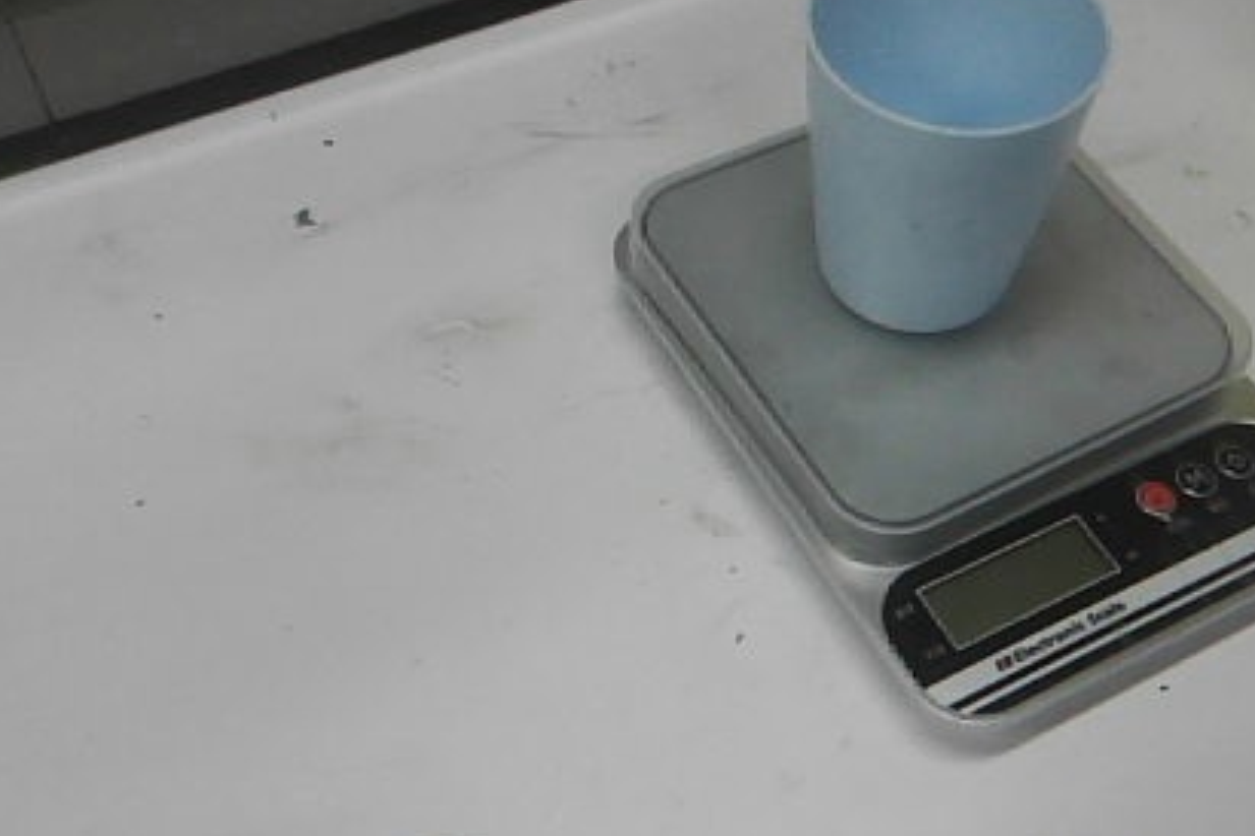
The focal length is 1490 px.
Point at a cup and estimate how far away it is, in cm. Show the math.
Pixel: (954, 59)
Edge pixels: (810, 141), (1073, 141)
Apparent size = 1073 − 810 = 263 px
Physical size ≈ 6.6 cm
Depth = focal length × physical size ÷ apparent size = 1490 × 6.6 ÷ 263 = 37.4 cm
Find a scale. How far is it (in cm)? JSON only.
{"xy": [1048, 498], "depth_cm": 41.7}
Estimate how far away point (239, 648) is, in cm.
40.4
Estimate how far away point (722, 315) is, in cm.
42.8
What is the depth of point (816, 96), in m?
0.371
